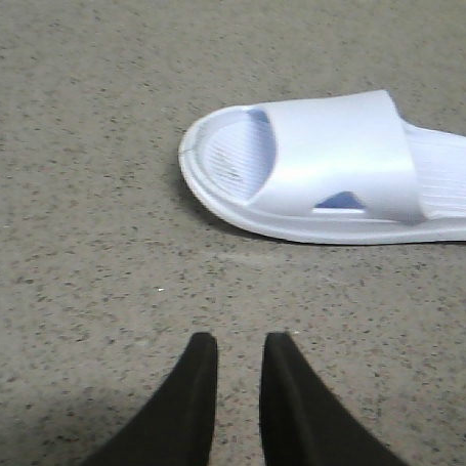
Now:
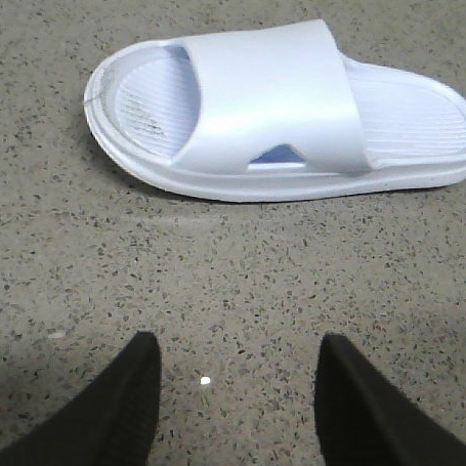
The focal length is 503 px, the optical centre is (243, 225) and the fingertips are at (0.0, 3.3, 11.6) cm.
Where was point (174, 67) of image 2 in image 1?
[253, 127]
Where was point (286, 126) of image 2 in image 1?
[348, 177]
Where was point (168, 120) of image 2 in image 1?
[246, 170]
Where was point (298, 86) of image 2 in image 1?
[361, 144]
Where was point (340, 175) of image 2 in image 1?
[396, 223]
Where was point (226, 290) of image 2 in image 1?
[288, 318]
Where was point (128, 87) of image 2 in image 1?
[215, 142]
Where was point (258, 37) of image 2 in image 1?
[328, 104]
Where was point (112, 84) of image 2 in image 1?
[203, 139]
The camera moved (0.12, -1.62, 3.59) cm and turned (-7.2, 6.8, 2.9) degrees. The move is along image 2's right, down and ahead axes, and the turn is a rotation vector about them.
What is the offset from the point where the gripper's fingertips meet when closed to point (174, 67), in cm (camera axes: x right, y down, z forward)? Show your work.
Match in image 1: (253, 127)
Lens distortion: small, but the shift is too small to rely on once the turn is undone
Depth by eye ≈ 27.2 cm
Right of the camera = (x − centre x) × depth ÷ focal length = (174 − 243) × 27.2 ÷ 503 = -3.7 cm
Down from the camera = (y − centre y) × depth ÷ focal length = (67 − 225) × 27.2 ÷ 503 = -8.5 cm
From the fingertips = (right, down, depth) − fingertips = (-3.7, -8.5, 27.2) − (0.0, 3.3, 11.6) = (-3.7, -11.8, 15.6) cm
Would the fingertips close on that exact spot? no
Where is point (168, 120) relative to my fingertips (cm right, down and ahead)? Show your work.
Match in image 1: (246, 170)
Lens distortion: small, but the shift is too small to rely on once the turn is undone
Depth by eye ≈ 25.5 cm
Right of the camera = (x − centre x) × depth ÷ focal length = (168 − 243) × 25.5 ÷ 503 = -3.8 cm
Down from the camera = (y − centre y) × depth ÷ focal length = (120 − 225) × 25.5 ÷ 503 = -5.3 cm
From the fingertips = (right, down, depth) − fingertips = (-3.8, -5.3, 25.5) − (0.0, 3.3, 11.6) = (-3.8, -8.6, 13.9) cm
Would the fingertips close on that exact spot? no
